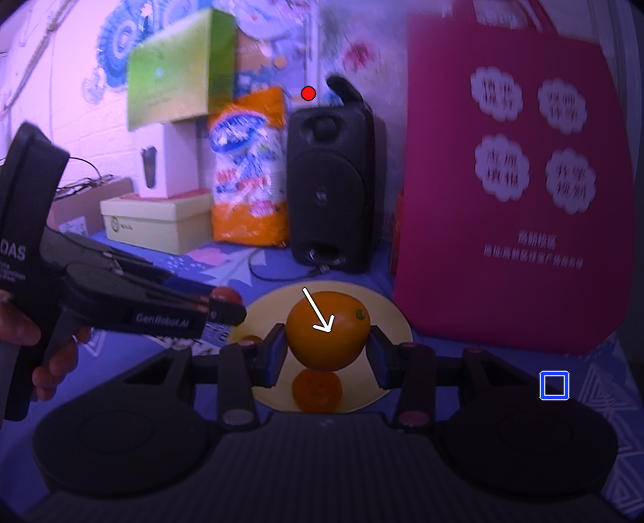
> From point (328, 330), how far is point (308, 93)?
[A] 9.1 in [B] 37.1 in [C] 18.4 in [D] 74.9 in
[C] 18.4 in
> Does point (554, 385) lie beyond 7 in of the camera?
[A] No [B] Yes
[B] Yes
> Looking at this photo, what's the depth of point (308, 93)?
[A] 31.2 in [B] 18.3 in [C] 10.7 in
[B] 18.3 in
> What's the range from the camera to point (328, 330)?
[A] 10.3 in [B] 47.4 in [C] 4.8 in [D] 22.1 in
[C] 4.8 in
